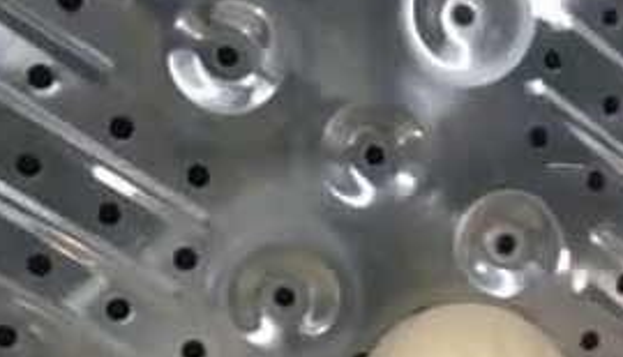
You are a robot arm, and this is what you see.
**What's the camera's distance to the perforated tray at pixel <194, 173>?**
approx. 0.238 meters

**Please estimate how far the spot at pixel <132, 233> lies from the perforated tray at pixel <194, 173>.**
approx. 0.025 meters

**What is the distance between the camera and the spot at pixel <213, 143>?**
approx. 0.237 meters

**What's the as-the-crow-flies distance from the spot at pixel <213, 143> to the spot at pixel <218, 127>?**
approx. 0.005 meters

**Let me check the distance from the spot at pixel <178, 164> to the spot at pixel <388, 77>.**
approx. 0.067 meters

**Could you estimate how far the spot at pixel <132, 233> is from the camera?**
approx. 0.238 meters

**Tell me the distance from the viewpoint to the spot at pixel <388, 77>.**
approx. 0.236 meters

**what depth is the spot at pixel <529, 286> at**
approx. 0.236 meters

